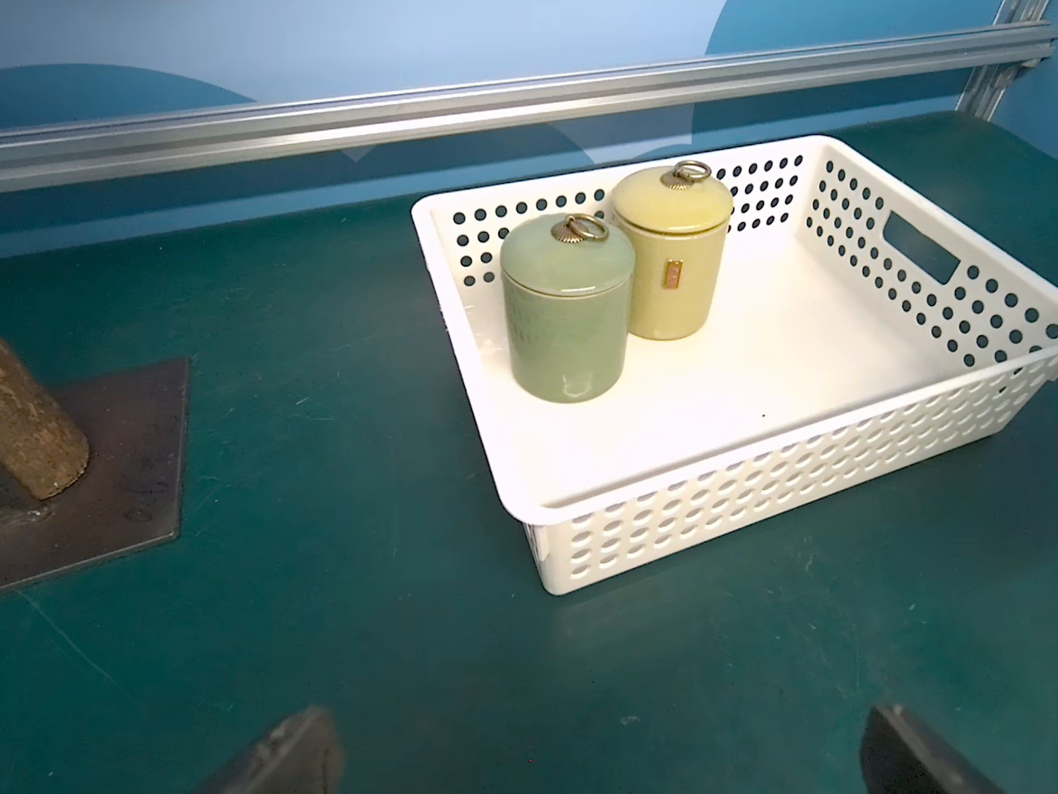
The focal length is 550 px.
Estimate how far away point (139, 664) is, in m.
0.244
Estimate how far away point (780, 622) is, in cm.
26.7
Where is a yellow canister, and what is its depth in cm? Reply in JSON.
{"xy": [669, 203], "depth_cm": 34.4}
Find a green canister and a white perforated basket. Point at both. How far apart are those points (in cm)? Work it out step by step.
Green canister: at (565, 257), depth ≈ 30.5 cm
White perforated basket: at (849, 366), depth ≈ 38.1 cm
Difference in the image plane ≈ 19.8 cm
Depth difference = 38.1 - 30.5 = 7.6 cm
Distance = √(difference in the image plane² + depth difference²) = √(19.8² + 7.6²) = 21.2 cm
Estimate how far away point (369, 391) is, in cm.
35.2
